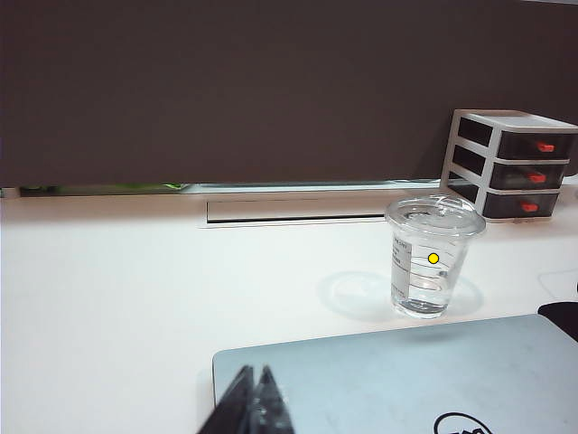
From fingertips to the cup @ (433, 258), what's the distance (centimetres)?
32.7

